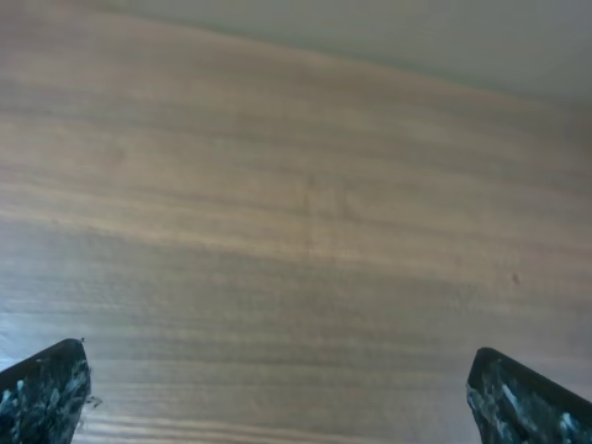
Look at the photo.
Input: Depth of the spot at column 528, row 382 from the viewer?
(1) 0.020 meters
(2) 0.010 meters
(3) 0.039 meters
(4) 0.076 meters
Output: (4)
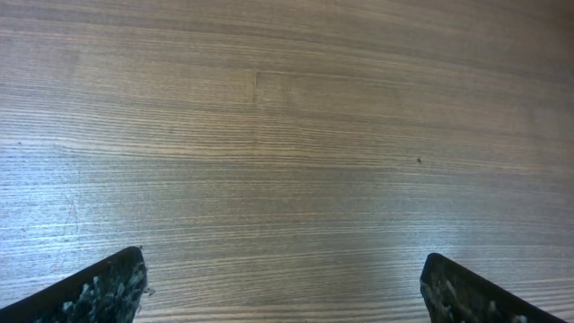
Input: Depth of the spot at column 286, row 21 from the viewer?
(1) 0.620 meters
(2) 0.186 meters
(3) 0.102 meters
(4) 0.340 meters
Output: (4)
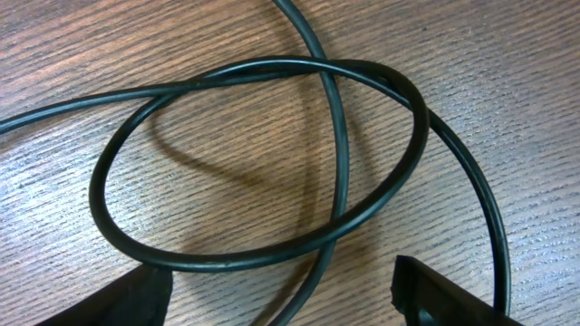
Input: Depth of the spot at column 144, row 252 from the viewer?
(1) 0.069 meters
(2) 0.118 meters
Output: (1)
